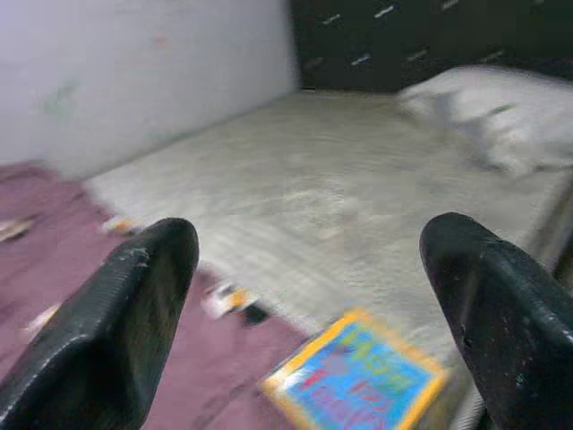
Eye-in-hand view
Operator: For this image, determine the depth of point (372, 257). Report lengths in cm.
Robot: About 58 cm
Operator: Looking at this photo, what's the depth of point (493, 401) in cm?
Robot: About 7 cm
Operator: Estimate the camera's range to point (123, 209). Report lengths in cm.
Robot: About 94 cm
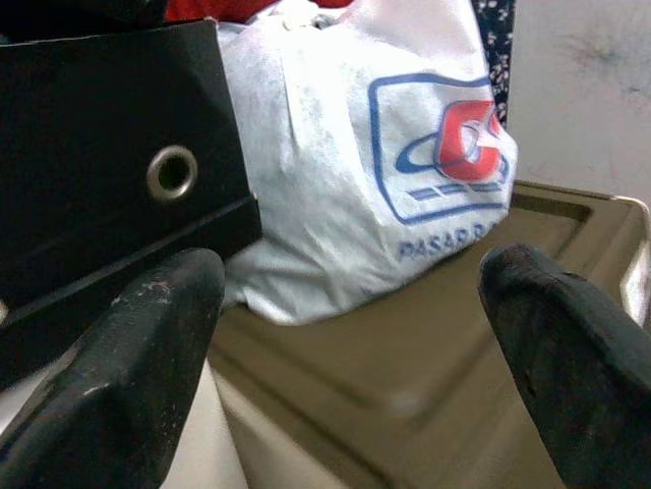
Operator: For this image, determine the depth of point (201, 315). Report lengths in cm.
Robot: About 8 cm
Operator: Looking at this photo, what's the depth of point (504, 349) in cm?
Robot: About 9 cm
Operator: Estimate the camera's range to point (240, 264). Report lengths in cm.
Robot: About 27 cm
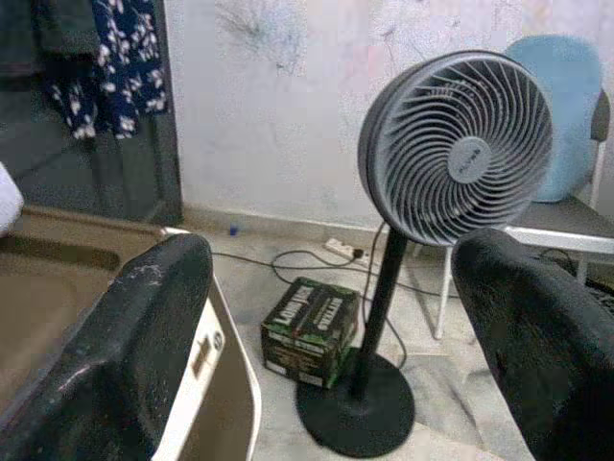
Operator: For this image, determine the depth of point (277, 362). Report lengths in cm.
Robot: About 94 cm
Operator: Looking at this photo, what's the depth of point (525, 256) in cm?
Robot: About 8 cm
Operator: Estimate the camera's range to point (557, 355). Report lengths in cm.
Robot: About 6 cm
